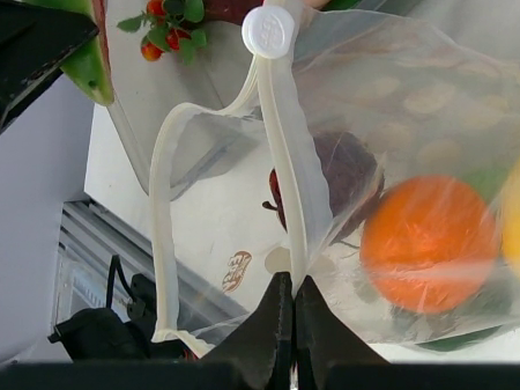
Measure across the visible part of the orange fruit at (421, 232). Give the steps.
True span ≈ 7.7 cm
Endpoints: (393, 188), (465, 300)
Span in pixels = √((465 − 393)² + (300 − 188)²) = 133 px
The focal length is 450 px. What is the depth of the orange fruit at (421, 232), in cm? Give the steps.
Distance = focal length × true span / span in pixels = 450 × 7.7 / 133 = 26.1 cm
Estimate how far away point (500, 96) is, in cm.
29.0
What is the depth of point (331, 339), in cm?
9.1
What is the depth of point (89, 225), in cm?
68.8
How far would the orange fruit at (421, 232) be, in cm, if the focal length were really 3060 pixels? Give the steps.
Distance = focal length × true span / span in pixels = 3060 × 7.7 / 133 = 177.2 cm
